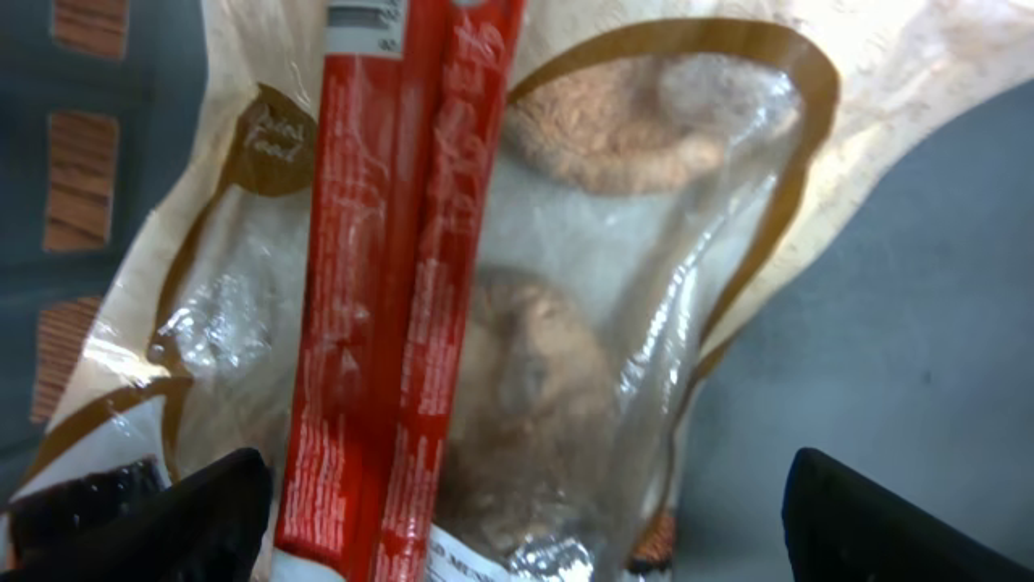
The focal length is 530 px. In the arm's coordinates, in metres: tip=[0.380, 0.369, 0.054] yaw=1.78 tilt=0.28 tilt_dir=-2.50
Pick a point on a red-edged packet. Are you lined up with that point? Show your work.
Red-edged packet: at (487, 23)
Where the gripper would land: (513, 478)
Offset right in the image ~ -0.004 m
Offset up in the image ~ 0.076 m
Image right, in the arm's axes = (cos(yaw), sin(yaw)) = (cos(1.78), sin(1.78)) = (-0.208, 0.978)
Image up, in the arm's axes = (-sin(yaw), cos(yaw)) = (-0.978, -0.208)
Move = offset right * image right + offset up * image up = -0.004 * (-0.208, 0.978) + 0.076 * (-0.978, -0.208) = (-0.073, -0.020) m
Target = tip + move = (0.380, 0.369) + (-0.073, -0.020) = (0.307, 0.349) m
Distance to move = sqrt((-0.073)**2 + (-0.020)**2) = 0.076 m
Lined up (within 0.02 m)? 0.076 >= 0.02, so no
